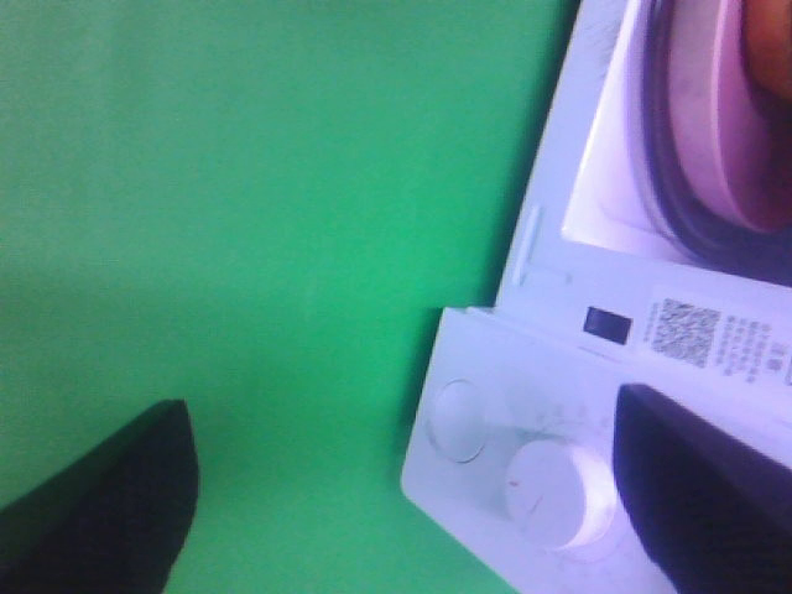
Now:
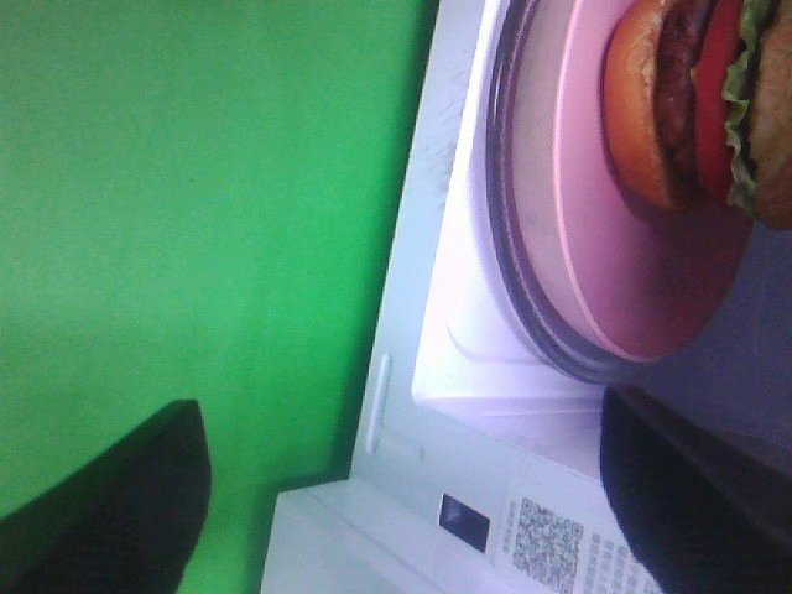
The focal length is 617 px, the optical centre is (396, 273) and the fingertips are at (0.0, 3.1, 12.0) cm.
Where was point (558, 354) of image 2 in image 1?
[680, 225]
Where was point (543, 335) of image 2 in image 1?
[670, 206]
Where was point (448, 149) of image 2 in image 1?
[614, 26]
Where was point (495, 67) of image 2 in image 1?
out of view
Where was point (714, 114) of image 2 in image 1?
out of view
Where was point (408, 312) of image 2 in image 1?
[563, 168]
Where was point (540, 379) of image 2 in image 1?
[657, 246]
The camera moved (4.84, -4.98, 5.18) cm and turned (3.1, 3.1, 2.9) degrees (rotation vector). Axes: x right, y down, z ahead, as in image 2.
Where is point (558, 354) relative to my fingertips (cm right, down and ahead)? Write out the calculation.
Same point in image 1: (680, 225)
Lens distortion: small
Without the rotation = (680, 225) rotated by (-3.1, -3.1, -2.9) degrees = (638, 246)
Disparity in y = 246 - 354 = -108 px
Pixels from centre = 246 - 273 = -27 px
Depth = (focal length * move down - pixels from centre * move ahead) / disparity = (617 * (-4.98) - (-27) * 5.18) / (-108) = (-3072.66 - (-139.86)) / (-108) = -2932.8 / (-108) = 27.2 cm
Right of the camera = (x - centre x) * depth / focal length = (558 - 396) * 27.2 / 617 = 7.1 cm
Down from the camera = (y - centre y) * depth / focal length = (354 - 273) * 27.2 / 617 = 3.6 cm
From the fingertips = (right, down, depth) - fingertips = (7.1, 3.6, 27.2) - (0.0, 3.1, 12.0) = (7.1, 0.5, 15.2) cm
Between the fingers? no
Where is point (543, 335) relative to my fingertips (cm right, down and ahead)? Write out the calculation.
Same point in image 1: (670, 206)
Lens distortion: small
Without the rotation = (670, 206) rotated by (-3.1, -3.1, -2.9) degrees = (627, 228)
Disparity in y = 228 - 335 = -107 px
Pixels from centre = 228 - 273 = -45 px
Depth = (focal length * move down - pixels from centre * move ahead) / disparity = (617 * (-4.98) - (-45) * 5.18) / (-107) = (-3072.66 - (-233.1)) / (-107) = -2839.56 / (-107) = 26.5 cm
Right of the camera = (x - centre x) * depth / focal length = (543 - 396) * 26.5 / 617 = 6.3 cm
Down from the camera = (y - centre y) * depth / focal length = (335 - 273) * 26.5 / 617 = 2.7 cm
From the fingertips = (right, down, depth) - fingertips = (6.3, 2.7, 26.5) - (0.0, 3.1, 12.0) = (6.3, -0.4, 14.5) cm
Between the fingers? no
